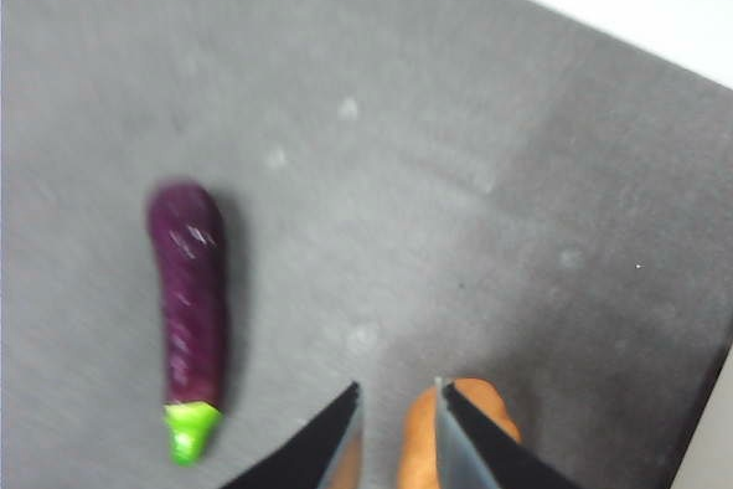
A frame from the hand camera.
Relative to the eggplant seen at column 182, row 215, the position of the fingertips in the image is lower.
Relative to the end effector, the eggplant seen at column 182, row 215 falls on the left.
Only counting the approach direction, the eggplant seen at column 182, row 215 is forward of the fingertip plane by 208 mm.
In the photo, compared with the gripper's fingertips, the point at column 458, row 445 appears lower.
